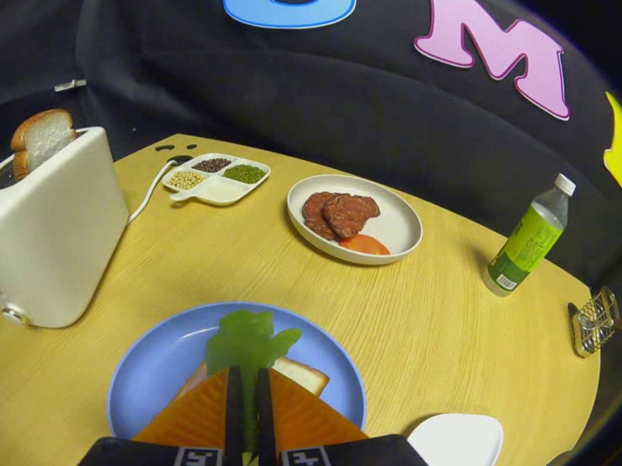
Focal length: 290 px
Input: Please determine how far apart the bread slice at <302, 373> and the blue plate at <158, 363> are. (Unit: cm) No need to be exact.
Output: 12 cm
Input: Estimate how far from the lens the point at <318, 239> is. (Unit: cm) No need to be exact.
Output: 35 cm
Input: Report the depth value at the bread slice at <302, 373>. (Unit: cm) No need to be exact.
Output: 20 cm
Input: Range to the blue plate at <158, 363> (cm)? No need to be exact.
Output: 19 cm
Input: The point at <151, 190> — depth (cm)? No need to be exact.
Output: 41 cm
